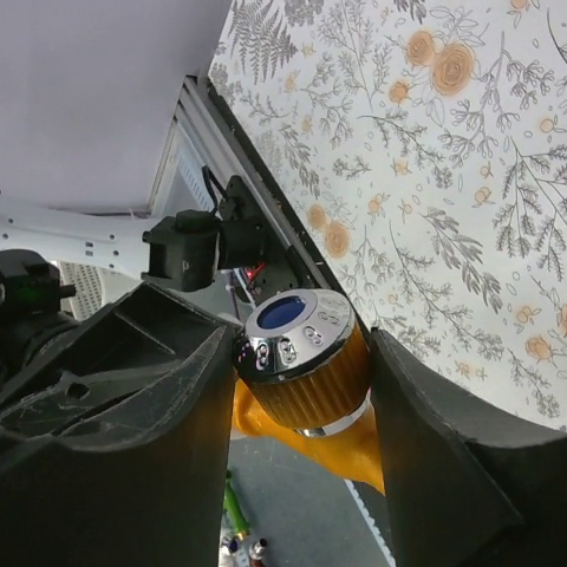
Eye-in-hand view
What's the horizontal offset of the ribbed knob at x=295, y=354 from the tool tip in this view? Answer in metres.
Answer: Left: 0.002 m.
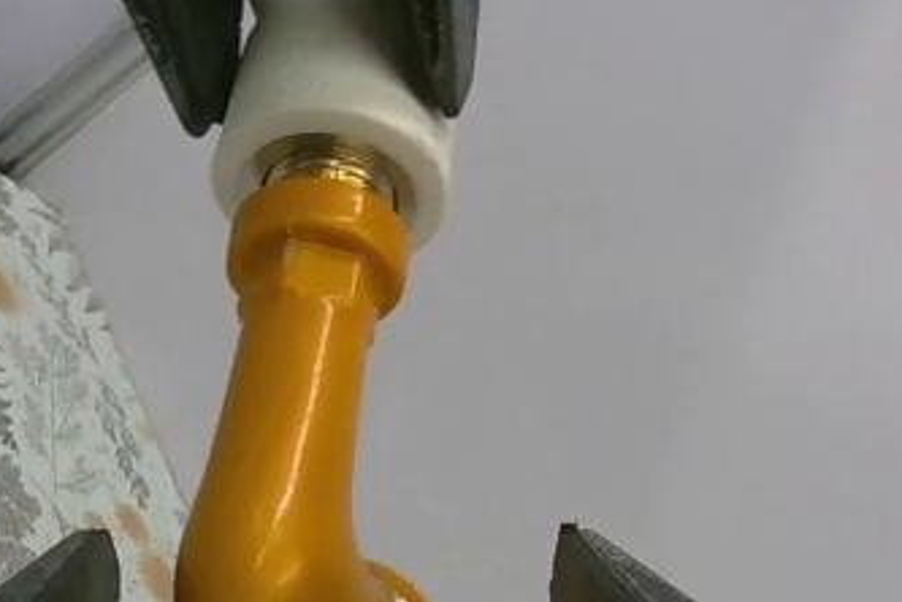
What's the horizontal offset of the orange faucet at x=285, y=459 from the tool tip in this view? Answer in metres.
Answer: Left: 0.006 m.
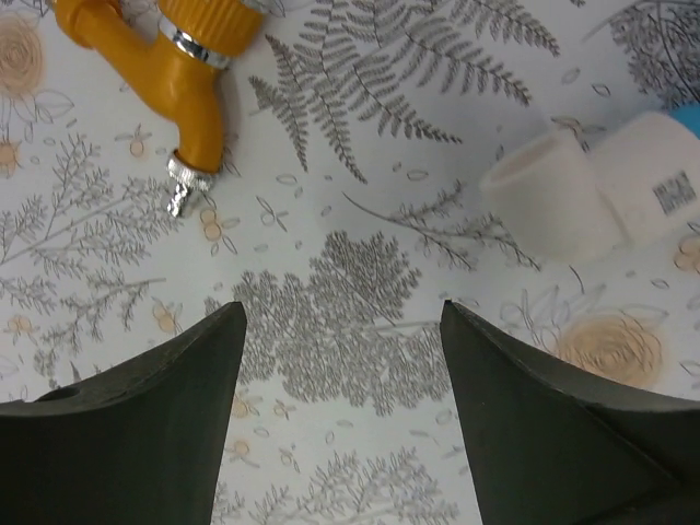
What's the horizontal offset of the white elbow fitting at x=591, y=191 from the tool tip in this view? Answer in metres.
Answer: Right: 0.078 m.
